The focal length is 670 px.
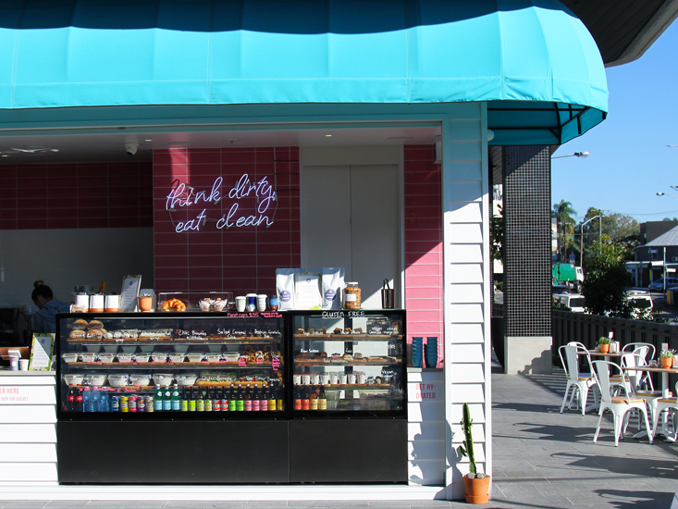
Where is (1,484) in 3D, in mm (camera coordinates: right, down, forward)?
(-2913, 1983, 5701)

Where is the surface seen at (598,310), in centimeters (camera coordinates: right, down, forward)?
(575, 124, 1510)

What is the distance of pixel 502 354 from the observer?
13.6m

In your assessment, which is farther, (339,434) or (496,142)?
(496,142)

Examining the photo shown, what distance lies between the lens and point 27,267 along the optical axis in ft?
28.3

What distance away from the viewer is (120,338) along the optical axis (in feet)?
19.0

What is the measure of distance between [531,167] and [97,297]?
9.53m

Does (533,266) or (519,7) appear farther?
(533,266)

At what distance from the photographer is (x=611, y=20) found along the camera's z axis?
7.75 metres

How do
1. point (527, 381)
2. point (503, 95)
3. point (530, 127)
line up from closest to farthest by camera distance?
1. point (503, 95)
2. point (530, 127)
3. point (527, 381)

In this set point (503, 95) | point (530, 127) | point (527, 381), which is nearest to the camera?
point (503, 95)

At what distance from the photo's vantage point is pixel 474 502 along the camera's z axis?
5502mm

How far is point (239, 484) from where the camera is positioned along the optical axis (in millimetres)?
5724

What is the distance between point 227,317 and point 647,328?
906 cm

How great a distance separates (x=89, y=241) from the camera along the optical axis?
8.60 meters

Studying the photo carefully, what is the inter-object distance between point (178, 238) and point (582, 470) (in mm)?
4812

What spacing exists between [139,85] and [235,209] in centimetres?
250

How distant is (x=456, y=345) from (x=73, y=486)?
3.50 meters

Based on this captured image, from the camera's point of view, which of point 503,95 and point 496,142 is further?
point 496,142

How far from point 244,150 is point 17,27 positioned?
2725 millimetres

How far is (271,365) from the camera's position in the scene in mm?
5804

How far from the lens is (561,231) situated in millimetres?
74309

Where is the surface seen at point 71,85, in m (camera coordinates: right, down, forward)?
(-2.04, -1.29, 5.07)
